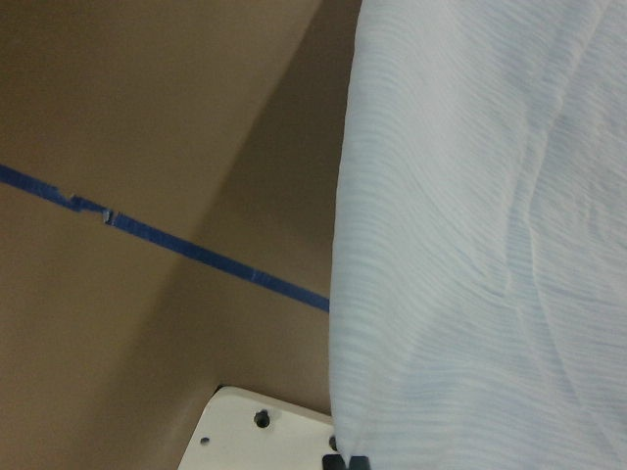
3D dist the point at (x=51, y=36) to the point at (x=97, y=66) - 1.2 inches
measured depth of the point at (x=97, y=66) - 10.8 inches
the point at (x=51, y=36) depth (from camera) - 10.6 inches
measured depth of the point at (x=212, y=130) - 11.5 inches
